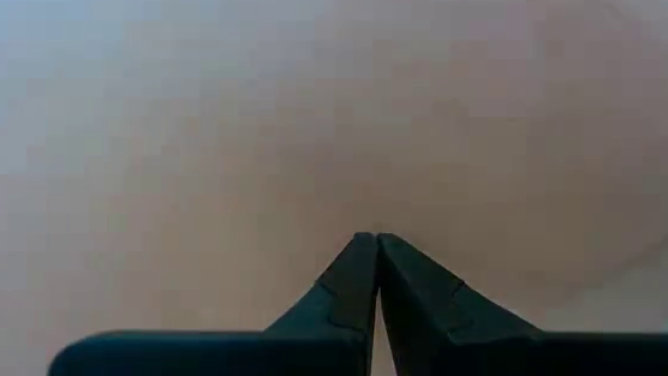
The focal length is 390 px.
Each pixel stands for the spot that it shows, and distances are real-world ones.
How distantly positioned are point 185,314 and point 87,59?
2.94 inches

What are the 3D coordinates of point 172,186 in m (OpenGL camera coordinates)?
(-0.045, 0.000, -0.109)

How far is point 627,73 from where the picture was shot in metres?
0.115

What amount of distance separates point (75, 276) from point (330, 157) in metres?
0.080

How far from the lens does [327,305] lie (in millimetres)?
65

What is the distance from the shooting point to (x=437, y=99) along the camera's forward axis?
11.2 cm

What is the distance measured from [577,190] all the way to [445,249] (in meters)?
0.044

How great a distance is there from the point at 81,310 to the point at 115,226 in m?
0.026

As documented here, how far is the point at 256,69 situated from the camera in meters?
0.106

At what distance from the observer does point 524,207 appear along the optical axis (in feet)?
0.381

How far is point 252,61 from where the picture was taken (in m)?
0.105

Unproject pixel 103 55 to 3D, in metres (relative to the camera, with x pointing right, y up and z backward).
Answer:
(-0.061, 0.035, -0.102)

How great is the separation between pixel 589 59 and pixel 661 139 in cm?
3.5

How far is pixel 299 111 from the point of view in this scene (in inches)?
4.32

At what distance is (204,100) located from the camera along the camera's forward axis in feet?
0.351

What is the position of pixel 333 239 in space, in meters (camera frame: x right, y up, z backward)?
(0.000, -0.015, -0.113)

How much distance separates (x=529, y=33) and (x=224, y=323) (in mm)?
123

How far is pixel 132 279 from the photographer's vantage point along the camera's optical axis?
0.111 meters
